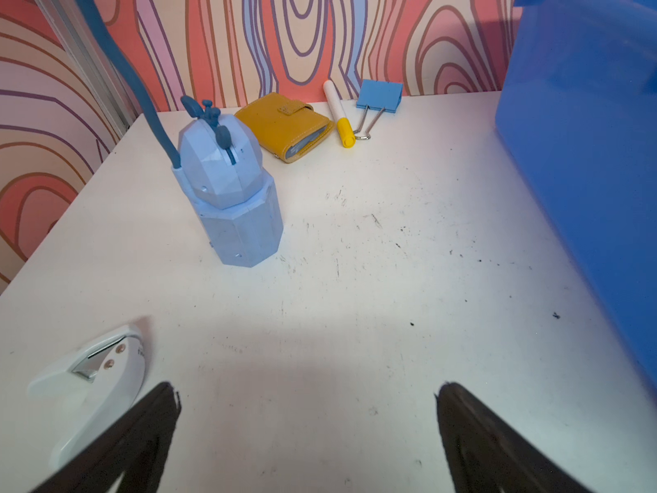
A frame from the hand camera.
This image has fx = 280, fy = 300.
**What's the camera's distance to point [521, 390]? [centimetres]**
In camera coordinates, point [521, 390] has a depth of 16.5 centimetres.

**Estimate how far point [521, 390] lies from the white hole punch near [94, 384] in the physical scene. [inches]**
The Euclidean distance from the white hole punch near [94, 384] to point [521, 390] measures 9.4 inches.

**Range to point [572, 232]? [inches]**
Looking through the camera, point [572, 232] is about 8.1 inches away.

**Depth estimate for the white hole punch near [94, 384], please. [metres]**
The depth of the white hole punch near [94, 384] is 0.144 metres.

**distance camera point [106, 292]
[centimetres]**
Point [106, 292] appears at a camera distance of 20.3 centimetres.

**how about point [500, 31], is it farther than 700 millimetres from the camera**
no

